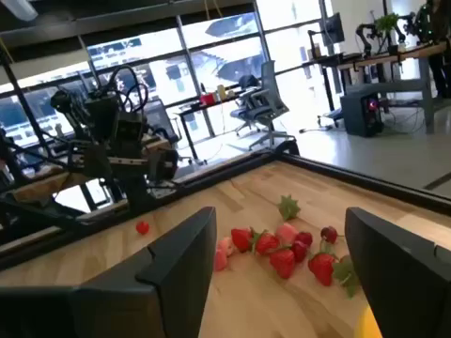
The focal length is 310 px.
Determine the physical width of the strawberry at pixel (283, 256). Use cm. ~2.9 cm.
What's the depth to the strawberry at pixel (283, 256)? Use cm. ~37.5 cm.
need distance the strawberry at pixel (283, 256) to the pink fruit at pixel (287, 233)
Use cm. ~6.2 cm.
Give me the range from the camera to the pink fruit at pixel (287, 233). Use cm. ~43.4 cm.
